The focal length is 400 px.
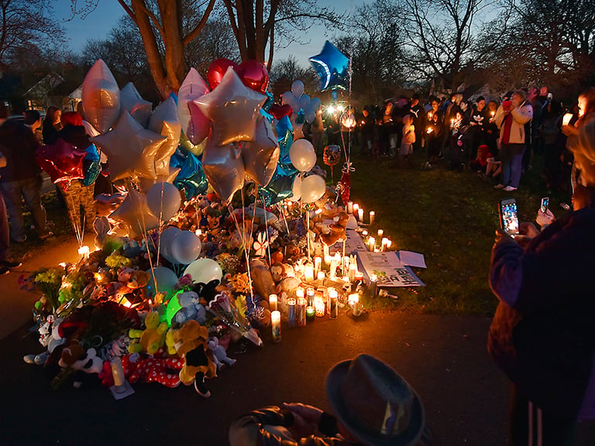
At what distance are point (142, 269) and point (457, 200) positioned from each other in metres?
6.33

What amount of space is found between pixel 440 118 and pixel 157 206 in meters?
10.2

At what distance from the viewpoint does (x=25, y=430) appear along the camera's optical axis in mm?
2628

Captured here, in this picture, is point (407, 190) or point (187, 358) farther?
point (407, 190)

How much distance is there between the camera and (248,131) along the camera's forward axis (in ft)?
9.82

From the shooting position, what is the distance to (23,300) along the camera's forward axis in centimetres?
438

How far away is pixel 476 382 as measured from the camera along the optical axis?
2.97 metres

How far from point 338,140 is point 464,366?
1322 centimetres

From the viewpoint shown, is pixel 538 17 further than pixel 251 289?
Yes

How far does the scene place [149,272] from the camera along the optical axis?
3.70 meters

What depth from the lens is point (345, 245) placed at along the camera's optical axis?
5422 mm

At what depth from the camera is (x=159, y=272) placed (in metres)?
3.68

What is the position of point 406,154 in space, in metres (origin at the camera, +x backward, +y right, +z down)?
(-11.22, 3.08, -1.94)

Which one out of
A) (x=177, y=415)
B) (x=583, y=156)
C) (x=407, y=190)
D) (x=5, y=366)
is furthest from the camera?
(x=407, y=190)

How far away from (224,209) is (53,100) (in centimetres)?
3312

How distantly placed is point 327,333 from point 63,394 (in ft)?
7.09

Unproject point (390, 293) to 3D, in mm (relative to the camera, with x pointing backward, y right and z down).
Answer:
(-4398, 1028, 786)

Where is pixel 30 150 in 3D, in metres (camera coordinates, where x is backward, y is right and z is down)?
(-5.55, -3.73, -1.01)

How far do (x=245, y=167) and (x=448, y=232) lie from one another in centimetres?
424

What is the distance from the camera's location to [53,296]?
12.1ft

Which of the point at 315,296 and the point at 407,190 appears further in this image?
the point at 407,190

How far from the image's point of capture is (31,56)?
16284 millimetres

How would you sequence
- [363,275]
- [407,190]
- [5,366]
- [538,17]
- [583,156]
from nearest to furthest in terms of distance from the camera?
[583,156]
[5,366]
[363,275]
[407,190]
[538,17]
